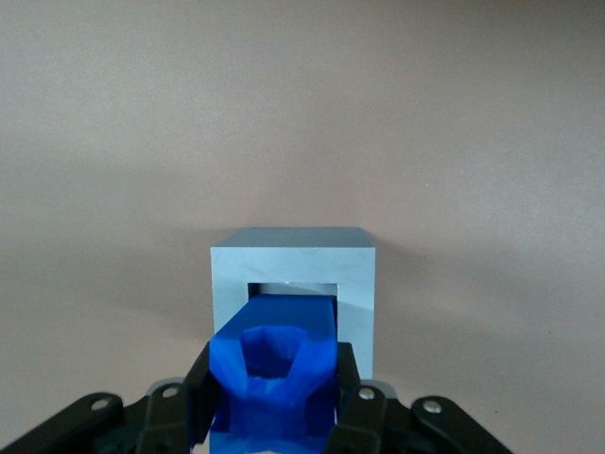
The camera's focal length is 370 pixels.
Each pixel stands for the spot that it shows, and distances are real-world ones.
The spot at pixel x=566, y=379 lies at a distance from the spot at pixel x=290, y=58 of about 0.323 m.
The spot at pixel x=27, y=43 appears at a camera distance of 0.260 m.
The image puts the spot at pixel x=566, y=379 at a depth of 0.282 m.
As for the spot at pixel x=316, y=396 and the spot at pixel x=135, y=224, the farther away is the spot at pixel x=135, y=224.
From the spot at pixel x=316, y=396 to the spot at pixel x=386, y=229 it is 0.168 m.
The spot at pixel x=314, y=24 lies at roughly 0.254 m from the camera.
